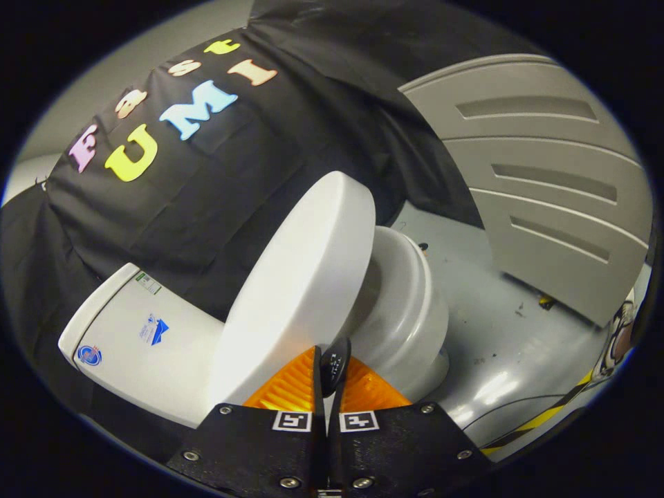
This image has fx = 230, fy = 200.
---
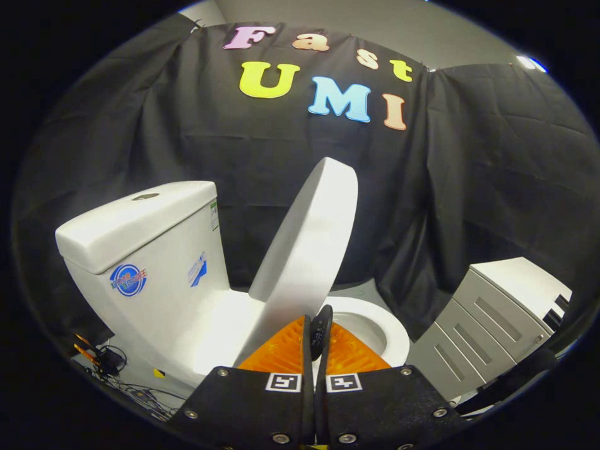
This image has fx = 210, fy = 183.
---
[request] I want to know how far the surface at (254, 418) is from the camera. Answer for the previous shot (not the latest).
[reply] Around 6 centimetres.
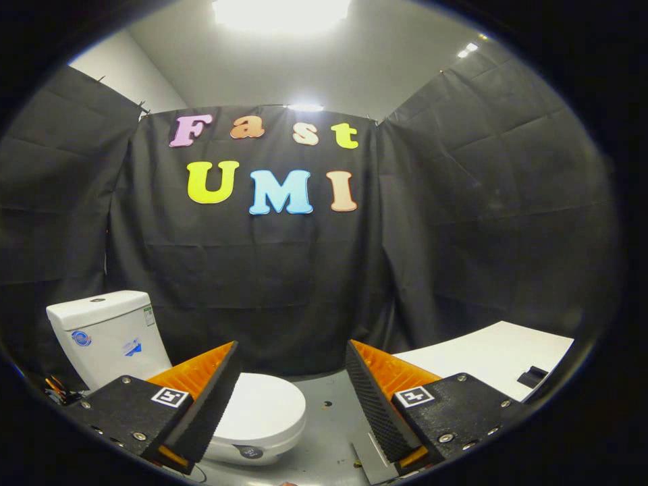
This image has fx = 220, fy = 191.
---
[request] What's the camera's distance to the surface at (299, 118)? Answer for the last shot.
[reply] Around 138 centimetres.
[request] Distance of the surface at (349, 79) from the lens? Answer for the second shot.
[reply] Around 91 centimetres.
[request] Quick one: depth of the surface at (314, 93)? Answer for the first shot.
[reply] Around 89 centimetres.
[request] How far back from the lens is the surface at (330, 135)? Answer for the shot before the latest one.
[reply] Around 97 centimetres.
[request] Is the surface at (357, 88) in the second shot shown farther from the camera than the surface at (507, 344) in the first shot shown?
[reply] Yes.
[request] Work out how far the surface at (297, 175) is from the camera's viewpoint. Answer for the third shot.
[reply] Around 126 centimetres.
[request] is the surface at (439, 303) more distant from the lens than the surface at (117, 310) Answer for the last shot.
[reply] Yes.
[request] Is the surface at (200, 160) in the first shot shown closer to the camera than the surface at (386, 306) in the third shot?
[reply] Yes.
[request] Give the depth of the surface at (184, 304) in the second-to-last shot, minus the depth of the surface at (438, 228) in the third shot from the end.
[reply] -50 centimetres.
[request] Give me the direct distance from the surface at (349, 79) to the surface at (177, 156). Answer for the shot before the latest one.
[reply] Around 106 centimetres.
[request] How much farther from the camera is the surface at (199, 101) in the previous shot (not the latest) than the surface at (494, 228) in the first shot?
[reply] 40 centimetres.
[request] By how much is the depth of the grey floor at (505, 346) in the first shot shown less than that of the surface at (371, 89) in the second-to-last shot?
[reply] 61 centimetres.
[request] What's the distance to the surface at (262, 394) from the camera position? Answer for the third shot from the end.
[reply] Around 8 centimetres.
